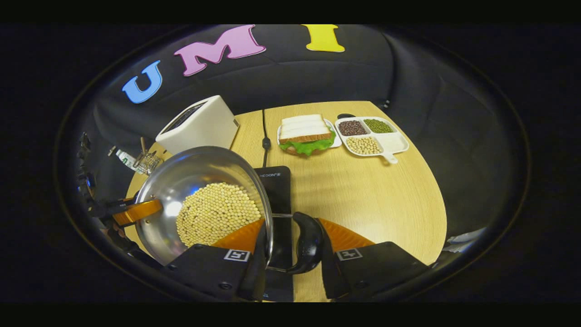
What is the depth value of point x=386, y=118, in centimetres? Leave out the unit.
34.4
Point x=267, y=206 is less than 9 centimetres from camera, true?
nope
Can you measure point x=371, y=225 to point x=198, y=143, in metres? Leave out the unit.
0.381
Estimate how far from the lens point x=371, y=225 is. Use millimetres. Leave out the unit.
188
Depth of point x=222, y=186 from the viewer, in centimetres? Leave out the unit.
20.0
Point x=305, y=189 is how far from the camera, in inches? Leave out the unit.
9.8
